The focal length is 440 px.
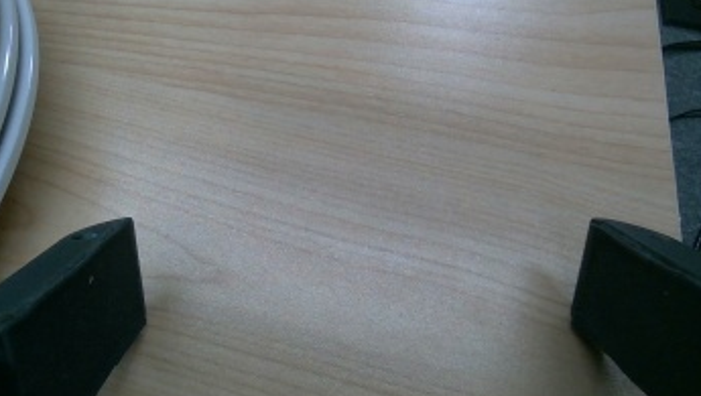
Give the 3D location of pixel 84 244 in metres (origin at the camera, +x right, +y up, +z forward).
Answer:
(-0.043, -0.007, 0.068)

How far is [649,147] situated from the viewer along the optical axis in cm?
12.0

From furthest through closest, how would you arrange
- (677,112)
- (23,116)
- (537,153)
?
(677,112), (537,153), (23,116)

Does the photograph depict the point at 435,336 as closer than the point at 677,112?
Yes

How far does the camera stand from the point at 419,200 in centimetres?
11.0

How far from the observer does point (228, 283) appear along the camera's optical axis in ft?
0.319

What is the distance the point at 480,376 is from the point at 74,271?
0.254ft

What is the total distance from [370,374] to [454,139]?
0.208 feet

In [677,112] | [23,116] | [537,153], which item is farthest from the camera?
[677,112]

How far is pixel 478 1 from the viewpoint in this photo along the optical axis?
14.4 centimetres

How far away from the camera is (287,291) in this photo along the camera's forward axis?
9.7cm

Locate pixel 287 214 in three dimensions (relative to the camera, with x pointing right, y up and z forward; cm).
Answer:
(-1.5, -0.4, 10.6)

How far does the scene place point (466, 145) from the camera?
0.386 feet

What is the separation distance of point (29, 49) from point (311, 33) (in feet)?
0.245

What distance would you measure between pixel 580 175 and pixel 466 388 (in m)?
0.061

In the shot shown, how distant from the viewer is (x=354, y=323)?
0.311 feet

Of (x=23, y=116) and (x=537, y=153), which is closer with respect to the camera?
(x=23, y=116)

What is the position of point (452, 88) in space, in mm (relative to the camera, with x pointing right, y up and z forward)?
(28, 31, 127)

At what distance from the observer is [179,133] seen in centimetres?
11.5

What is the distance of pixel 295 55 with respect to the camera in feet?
0.426

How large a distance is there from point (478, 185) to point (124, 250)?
8.1cm
